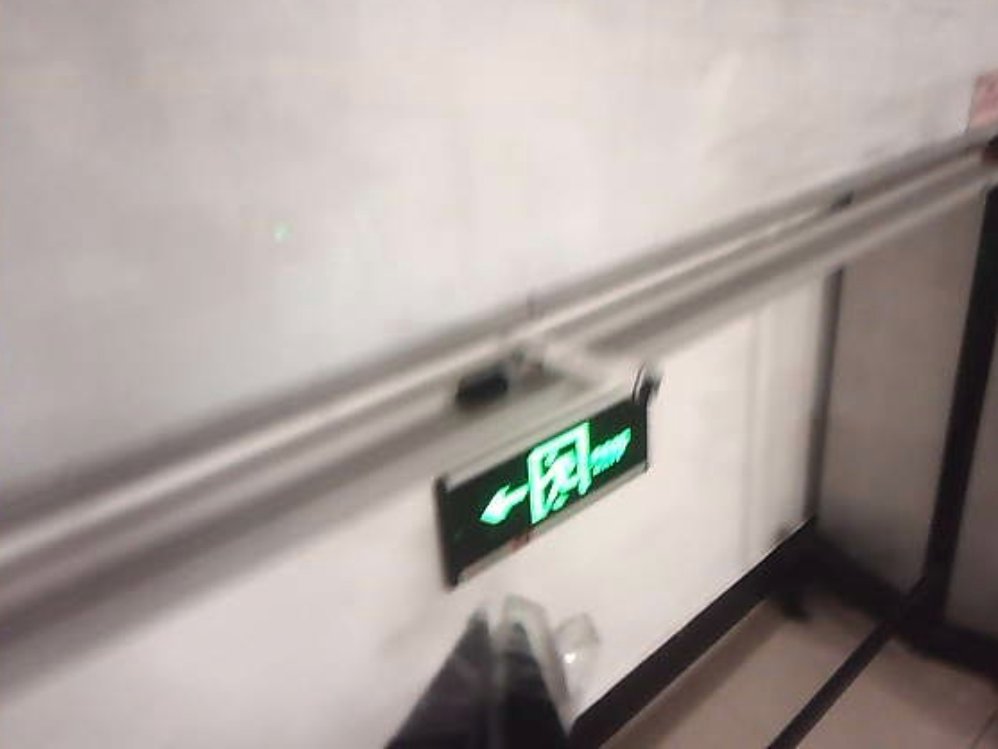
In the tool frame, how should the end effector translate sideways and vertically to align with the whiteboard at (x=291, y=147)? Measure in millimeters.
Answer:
Shift 130 mm left and 39 mm down.
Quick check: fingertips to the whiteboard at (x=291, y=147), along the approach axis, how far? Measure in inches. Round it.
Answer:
The whiteboard at (x=291, y=147): 13 in.
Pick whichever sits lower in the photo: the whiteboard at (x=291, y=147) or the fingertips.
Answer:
In the photo, the fingertips appear lower than the whiteboard at (x=291, y=147).
